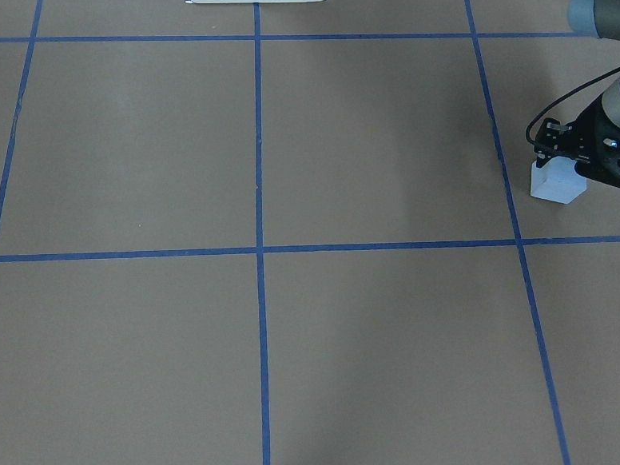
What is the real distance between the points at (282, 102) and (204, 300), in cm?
35.7
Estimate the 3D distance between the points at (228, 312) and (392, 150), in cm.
37.3
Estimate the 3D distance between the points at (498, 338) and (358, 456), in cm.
26.1
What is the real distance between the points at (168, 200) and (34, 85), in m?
0.318
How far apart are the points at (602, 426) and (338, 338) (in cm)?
37.7
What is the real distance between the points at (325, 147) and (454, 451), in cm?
47.9
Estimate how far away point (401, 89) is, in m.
0.970
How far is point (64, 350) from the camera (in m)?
0.762
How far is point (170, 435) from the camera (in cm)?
72.7
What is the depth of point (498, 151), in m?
0.927
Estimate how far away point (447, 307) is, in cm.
81.4
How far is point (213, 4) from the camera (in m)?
1.019
